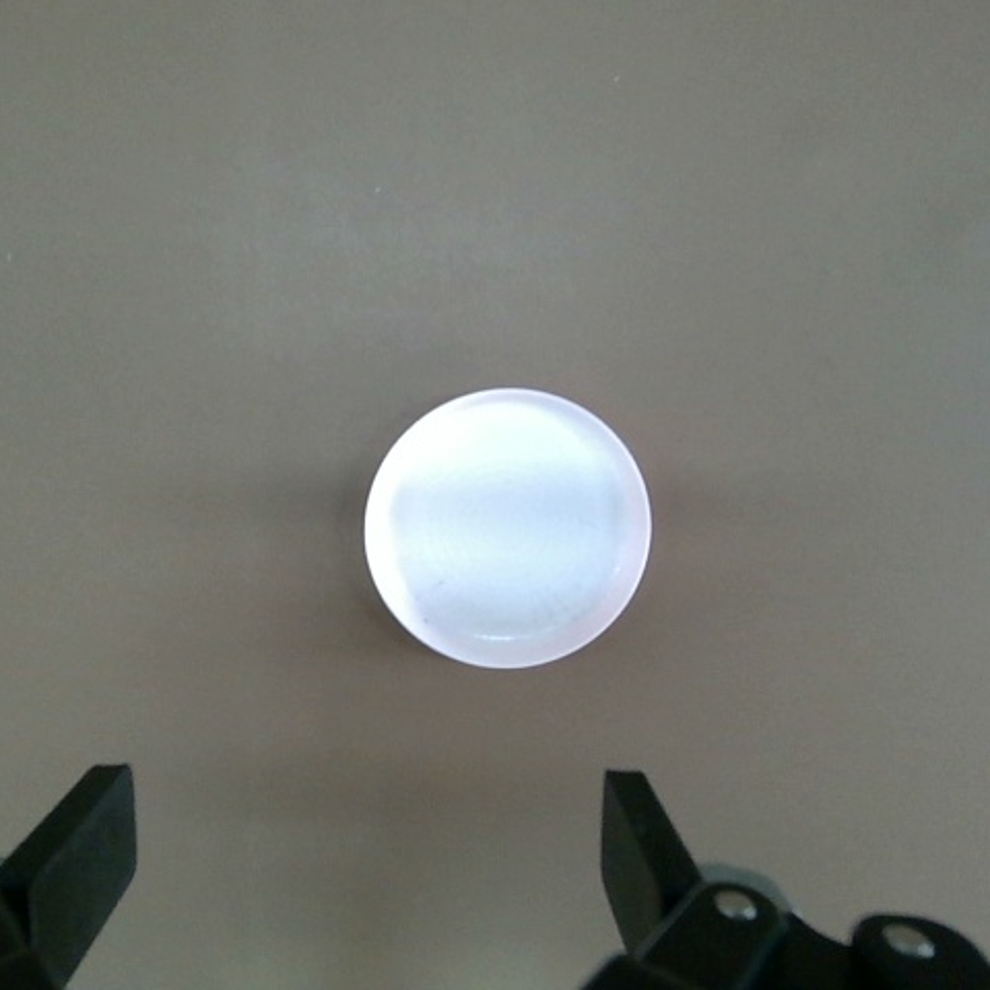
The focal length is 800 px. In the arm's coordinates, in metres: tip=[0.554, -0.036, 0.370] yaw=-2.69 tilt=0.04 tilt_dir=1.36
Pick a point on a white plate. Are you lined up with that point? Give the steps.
White plate: at (508, 524)
Where the gripper would land: (421, 504)
Gap right in the image ~ 0.057 m
Gap up in the image ~ -0.015 m
Image right, in the arm's axes = (cos(yaw), sin(yaw)) = (cos(-2.69), sin(-2.69)) = (-0.900, -0.436)
Image up, in the arm's axes = (-sin(yaw), cos(yaw)) = (0.436, -0.900)
Move = gap right * image right + gap up * image up = 0.057 * (-0.900, -0.436) + (-0.015) * (0.436, -0.900) = (-0.058, -0.011) m
Target = tip + move = (0.554, -0.036) + (-0.058, -0.011) = (0.496, -0.047) m
Length of the move = sqrt((-0.058)**2 + (-0.011)**2) = 0.059 m
Lined up (within 0.02 m)? 0.059 >= 0.02, so no
